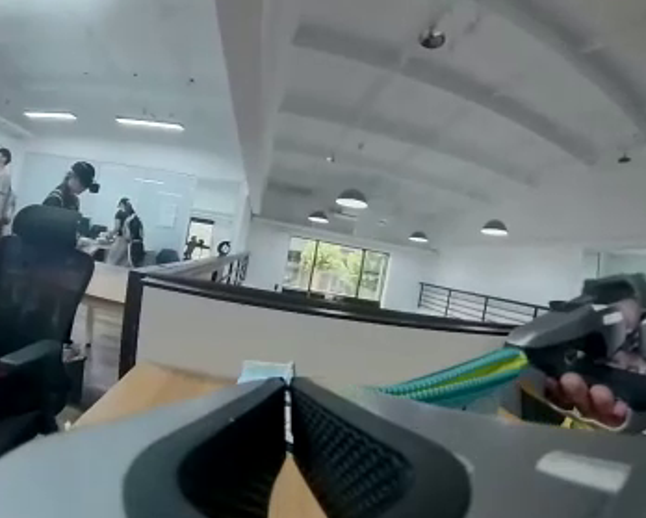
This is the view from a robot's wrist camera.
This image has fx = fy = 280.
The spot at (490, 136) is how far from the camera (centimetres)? About 446.6 cm.
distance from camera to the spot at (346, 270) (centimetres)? About 670.4 cm.
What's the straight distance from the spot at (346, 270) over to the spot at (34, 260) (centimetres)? About 614.2 cm.
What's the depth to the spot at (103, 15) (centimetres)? About 221.3 cm.
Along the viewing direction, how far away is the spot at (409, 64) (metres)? About 3.292 m.
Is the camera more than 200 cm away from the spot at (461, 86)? Yes.
